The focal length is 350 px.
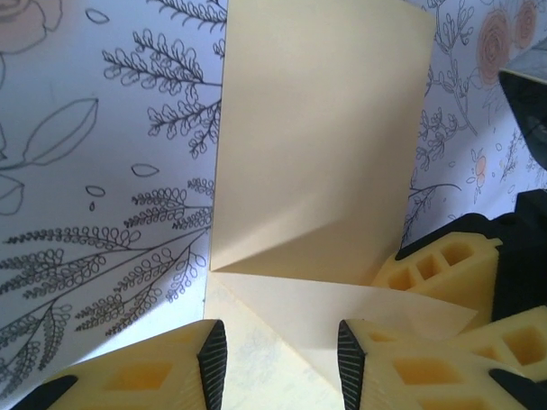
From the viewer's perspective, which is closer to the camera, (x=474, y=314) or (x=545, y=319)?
(x=545, y=319)

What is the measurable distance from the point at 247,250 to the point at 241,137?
3.8cm

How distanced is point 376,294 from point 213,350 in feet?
0.24

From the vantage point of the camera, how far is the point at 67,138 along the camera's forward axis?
0.08 metres

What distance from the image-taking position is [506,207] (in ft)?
0.82

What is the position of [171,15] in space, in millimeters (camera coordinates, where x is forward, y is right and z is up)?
(90, -26, 49)

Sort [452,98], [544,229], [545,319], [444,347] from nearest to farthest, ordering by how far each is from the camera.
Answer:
[444,347] < [545,319] < [544,229] < [452,98]

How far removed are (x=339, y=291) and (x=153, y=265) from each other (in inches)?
2.65

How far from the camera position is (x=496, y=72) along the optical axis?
0.655ft

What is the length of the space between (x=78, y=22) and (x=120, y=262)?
0.193ft

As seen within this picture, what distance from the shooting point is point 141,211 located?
3.75 inches

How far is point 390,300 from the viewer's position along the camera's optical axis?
130 mm

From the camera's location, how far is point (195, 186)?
10.3 cm

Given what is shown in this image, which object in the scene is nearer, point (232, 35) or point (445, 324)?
point (232, 35)

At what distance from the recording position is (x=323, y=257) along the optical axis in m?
0.14

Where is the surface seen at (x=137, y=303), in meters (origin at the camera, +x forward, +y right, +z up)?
(0.100, -0.039, -0.028)

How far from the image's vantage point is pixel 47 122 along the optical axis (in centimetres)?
7.9

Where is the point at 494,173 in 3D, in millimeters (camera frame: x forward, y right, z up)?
(226, 144, 20)

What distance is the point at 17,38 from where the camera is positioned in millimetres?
73

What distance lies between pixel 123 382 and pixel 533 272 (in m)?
0.14

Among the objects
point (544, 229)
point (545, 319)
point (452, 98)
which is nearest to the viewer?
point (545, 319)

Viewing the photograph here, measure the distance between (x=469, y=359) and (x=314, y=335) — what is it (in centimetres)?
7.8

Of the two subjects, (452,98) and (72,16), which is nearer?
(72,16)
